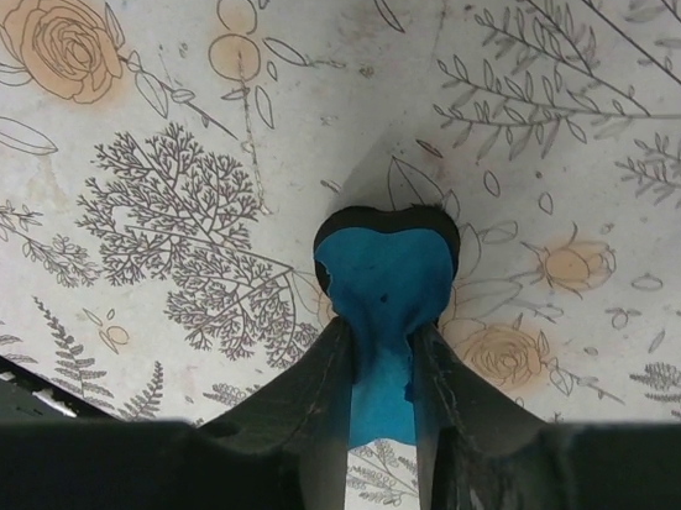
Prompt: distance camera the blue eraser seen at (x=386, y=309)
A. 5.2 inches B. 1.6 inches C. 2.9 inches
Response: A

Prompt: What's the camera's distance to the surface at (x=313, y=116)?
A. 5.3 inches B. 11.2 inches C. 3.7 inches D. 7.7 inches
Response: A

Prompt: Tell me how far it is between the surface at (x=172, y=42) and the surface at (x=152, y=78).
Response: 0.4 inches

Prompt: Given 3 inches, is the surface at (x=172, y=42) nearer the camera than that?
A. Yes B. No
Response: B

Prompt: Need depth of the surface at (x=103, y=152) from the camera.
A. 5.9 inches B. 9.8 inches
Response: A

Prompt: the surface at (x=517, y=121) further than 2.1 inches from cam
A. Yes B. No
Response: A

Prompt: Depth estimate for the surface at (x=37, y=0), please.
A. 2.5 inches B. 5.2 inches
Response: B

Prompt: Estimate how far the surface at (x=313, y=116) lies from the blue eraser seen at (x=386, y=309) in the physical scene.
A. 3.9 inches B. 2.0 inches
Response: B

